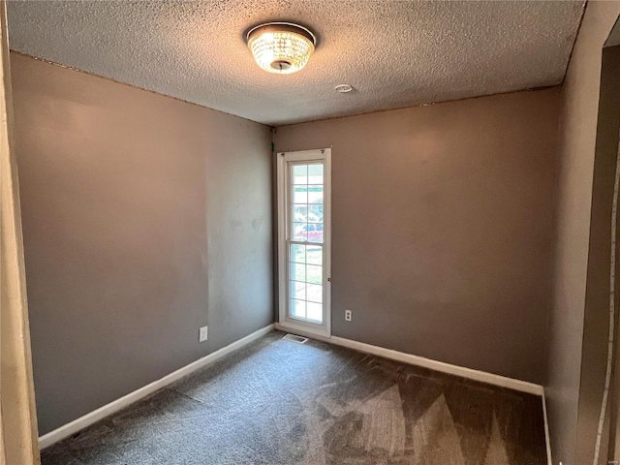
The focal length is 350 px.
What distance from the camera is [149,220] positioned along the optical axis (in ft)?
8.91

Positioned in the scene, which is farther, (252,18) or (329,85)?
(329,85)

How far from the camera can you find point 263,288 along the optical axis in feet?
13.0

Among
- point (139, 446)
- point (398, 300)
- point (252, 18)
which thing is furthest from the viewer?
point (398, 300)

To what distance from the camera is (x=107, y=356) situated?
249cm

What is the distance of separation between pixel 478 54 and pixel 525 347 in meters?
2.18

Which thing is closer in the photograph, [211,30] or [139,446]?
[211,30]

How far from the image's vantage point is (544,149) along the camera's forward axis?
259 centimetres

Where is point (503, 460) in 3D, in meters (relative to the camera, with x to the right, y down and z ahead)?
(1.14, 1.34, 2.07)

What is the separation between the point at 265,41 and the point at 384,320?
264cm

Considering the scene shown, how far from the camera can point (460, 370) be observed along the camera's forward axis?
3.04 metres

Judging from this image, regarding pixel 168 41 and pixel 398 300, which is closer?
pixel 168 41

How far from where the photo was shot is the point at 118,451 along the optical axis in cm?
214

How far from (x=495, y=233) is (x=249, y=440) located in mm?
2355

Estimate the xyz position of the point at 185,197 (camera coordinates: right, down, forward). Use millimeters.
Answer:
(-1054, -299, 2986)

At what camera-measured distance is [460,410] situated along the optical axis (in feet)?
8.37

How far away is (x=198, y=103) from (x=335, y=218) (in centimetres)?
166

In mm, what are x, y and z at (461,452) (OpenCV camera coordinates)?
(920, 1337, 2139)

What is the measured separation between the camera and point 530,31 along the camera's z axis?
1.73 m

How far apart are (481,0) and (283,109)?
1.99 metres

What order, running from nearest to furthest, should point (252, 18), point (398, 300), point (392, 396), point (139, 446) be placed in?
point (252, 18) < point (139, 446) < point (392, 396) < point (398, 300)

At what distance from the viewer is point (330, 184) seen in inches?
141

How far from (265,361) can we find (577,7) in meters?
3.22
